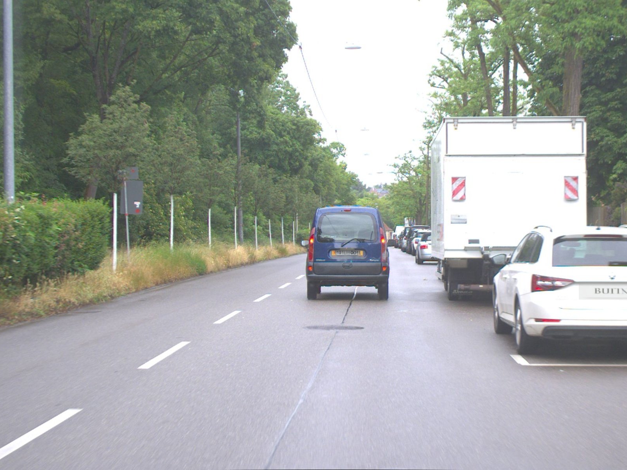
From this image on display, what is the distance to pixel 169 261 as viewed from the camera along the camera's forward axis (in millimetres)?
36199

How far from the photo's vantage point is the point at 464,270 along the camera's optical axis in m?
23.9

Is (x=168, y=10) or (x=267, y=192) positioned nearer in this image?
(x=168, y=10)

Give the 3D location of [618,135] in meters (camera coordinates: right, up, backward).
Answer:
(11.06, 3.58, -48.43)

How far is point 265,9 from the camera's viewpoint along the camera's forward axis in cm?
5620

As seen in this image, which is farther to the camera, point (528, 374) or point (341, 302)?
point (341, 302)

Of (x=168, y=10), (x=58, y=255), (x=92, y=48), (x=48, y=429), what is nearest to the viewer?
(x=48, y=429)

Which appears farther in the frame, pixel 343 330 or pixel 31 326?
pixel 31 326

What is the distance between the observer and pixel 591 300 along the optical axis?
14309 millimetres

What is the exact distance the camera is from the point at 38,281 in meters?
24.7

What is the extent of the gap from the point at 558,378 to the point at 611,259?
194cm

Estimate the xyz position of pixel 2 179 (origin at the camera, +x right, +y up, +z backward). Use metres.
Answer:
(-9.71, 1.71, -42.09)

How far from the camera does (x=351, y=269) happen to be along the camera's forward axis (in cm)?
2524

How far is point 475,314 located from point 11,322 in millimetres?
7383

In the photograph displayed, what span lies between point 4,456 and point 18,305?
13409 millimetres

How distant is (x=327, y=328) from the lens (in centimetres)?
1904

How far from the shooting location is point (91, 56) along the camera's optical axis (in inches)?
2665

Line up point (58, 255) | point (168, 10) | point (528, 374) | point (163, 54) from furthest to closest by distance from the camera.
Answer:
point (163, 54) > point (168, 10) > point (58, 255) > point (528, 374)

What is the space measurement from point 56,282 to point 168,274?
32.7ft

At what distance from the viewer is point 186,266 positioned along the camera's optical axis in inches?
1491

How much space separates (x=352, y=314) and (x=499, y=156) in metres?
4.46

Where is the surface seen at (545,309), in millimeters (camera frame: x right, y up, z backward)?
(2515, -805, -14547)

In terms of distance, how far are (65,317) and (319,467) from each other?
15.1 metres
